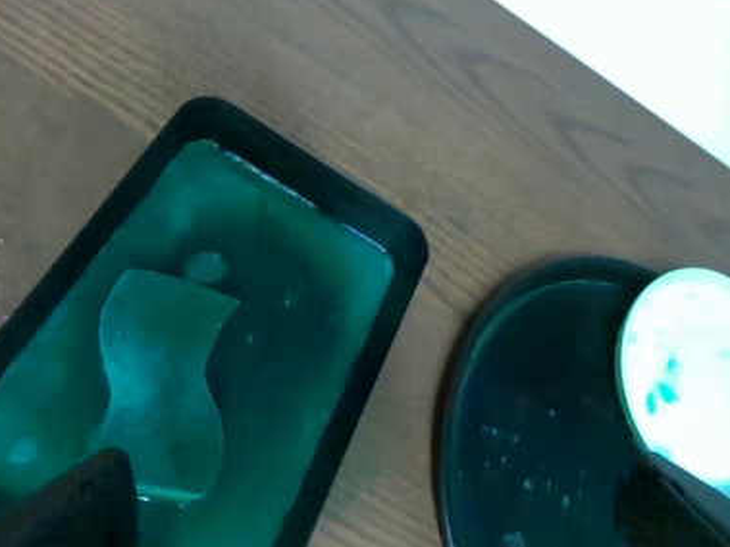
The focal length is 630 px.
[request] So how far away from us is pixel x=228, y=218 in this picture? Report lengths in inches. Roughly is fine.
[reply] 16 inches.
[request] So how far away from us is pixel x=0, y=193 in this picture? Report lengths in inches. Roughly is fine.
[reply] 14 inches.
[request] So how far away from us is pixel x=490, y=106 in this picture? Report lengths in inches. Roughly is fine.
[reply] 22 inches.
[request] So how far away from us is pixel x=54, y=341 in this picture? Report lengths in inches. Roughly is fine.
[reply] 14 inches.
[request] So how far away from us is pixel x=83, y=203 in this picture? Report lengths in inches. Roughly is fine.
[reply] 15 inches.
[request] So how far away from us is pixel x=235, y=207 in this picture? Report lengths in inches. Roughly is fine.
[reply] 17 inches.
